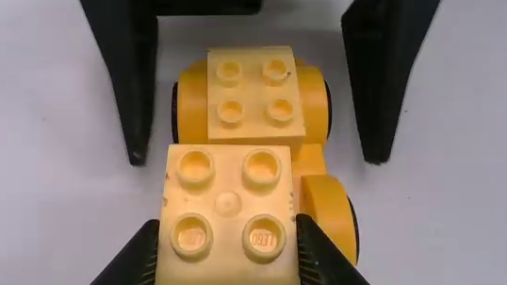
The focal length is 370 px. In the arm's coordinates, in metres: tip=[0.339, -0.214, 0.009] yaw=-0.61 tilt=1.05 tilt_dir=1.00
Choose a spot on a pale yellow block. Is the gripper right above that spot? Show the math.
Pale yellow block: pixel (227, 274)
Where the gripper would land: (227, 239)
Error right in the image ≈ 0.001 m
Error up in the image ≈ -0.010 m
Image right, in the arm's axes = (cos(yaw), sin(yaw)) = (cos(-0.61), sin(-0.61)) = (0.820, -0.573)
Image up, in the arm's axes = (-sin(yaw), cos(yaw)) = (0.573, 0.820)
Move = error right × image right + error up × image up = 0.001 × (0.820, -0.573) + (-0.010) × (0.573, 0.820) = (-0.005, -0.009) m
Goal = tip + move = (0.339, -0.214) + (-0.005, -0.009) = (0.334, -0.223) m
Length of the move = √((-0.005)² + (-0.009)²) = 0.010 m
Lined up (within 0.02 m)? 0.010 < 0.02, so yes
